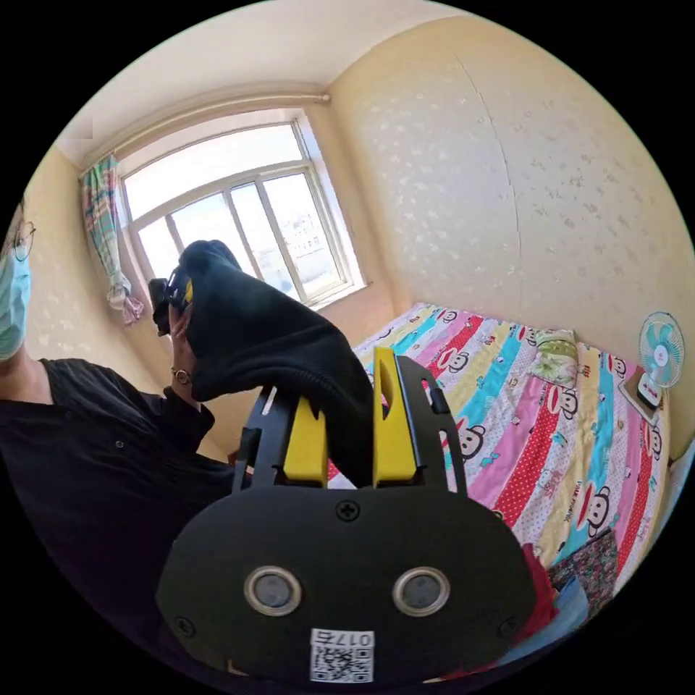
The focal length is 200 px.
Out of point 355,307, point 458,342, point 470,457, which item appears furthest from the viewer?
point 355,307

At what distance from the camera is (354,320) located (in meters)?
1.934

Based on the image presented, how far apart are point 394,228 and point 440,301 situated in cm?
74.7

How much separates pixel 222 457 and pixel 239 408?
551 millimetres

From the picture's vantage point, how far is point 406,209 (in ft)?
4.374

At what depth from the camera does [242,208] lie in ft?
4.451

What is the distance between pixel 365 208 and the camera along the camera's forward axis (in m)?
1.659

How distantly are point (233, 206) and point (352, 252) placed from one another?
115.8 cm

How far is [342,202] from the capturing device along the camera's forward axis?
155.7 cm

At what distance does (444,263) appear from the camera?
1.348 metres

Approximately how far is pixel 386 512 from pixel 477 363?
1.141m

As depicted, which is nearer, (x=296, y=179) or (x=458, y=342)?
(x=458, y=342)

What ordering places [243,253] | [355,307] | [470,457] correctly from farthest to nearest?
[355,307] > [243,253] > [470,457]

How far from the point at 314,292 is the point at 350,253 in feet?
1.719

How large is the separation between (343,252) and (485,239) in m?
1.299

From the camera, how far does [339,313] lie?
183.8cm

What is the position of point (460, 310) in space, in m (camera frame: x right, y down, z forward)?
(0.900, -0.333, 1.430)

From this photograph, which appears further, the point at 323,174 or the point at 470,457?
the point at 323,174

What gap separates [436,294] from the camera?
156.9 cm

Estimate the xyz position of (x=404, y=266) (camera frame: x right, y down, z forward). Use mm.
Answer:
(535, -786, 1708)

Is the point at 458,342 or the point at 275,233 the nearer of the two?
the point at 458,342

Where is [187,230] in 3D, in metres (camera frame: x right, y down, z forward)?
(-1.316, -1.018, 1.190)

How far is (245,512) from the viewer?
42 mm
